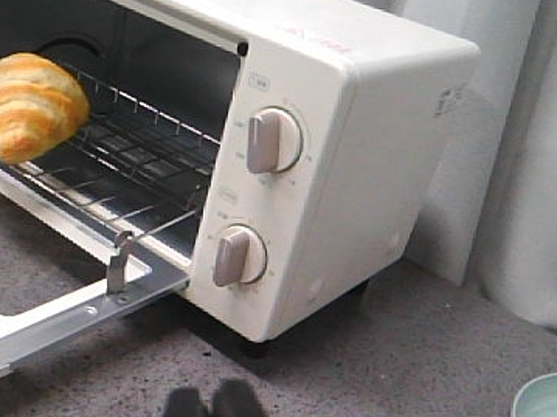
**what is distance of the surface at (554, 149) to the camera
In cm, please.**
The surface at (554, 149) sits about 64.8 cm away.

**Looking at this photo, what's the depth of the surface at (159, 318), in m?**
Close to 0.511 m.

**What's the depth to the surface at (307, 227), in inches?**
17.5 in.

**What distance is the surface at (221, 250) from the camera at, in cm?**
45.2 cm.

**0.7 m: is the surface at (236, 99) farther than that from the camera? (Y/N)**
N

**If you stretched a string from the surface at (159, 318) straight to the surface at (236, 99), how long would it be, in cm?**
Just about 16.5 cm.

